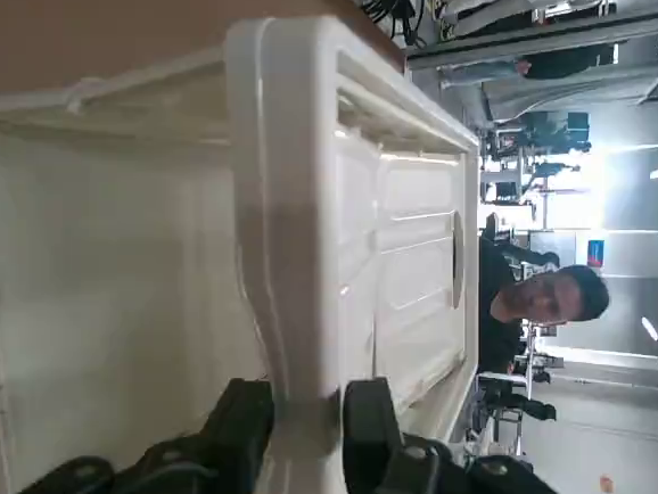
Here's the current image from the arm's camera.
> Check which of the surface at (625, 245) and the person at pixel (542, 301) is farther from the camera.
surface at (625, 245)
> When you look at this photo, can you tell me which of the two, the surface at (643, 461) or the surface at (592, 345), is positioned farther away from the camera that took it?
surface at (592, 345)
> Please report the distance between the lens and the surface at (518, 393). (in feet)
22.2
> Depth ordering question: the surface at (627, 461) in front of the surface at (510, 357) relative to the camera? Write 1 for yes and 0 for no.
0
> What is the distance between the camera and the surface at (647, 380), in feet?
20.7
